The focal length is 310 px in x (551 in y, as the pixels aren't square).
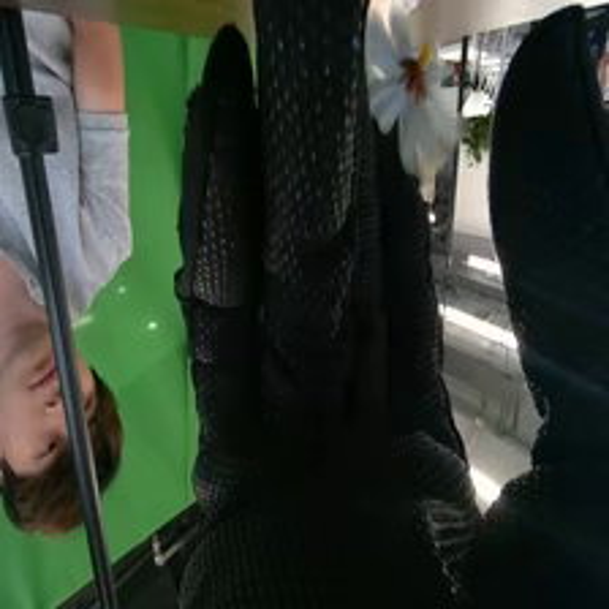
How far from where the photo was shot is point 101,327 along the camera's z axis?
3.011ft

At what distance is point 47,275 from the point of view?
1.159 feet

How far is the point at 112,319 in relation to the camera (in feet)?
3.07

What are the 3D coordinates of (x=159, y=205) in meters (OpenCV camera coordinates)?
(-0.477, -0.175, 0.984)

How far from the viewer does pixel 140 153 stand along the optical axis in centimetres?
92.4

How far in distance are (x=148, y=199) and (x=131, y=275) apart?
0.14 metres

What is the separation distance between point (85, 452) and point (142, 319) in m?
0.66

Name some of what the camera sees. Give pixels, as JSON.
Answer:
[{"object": "white flower", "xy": [411, 88]}]

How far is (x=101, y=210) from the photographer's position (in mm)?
647

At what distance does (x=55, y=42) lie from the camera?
58.3cm

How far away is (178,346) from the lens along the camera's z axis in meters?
1.09

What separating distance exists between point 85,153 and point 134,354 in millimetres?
472

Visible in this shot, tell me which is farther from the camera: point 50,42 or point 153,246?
point 153,246

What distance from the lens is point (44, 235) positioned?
13.76 inches

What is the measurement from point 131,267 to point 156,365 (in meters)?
0.21

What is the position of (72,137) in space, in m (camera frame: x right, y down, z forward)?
(-0.470, -0.185, 0.608)
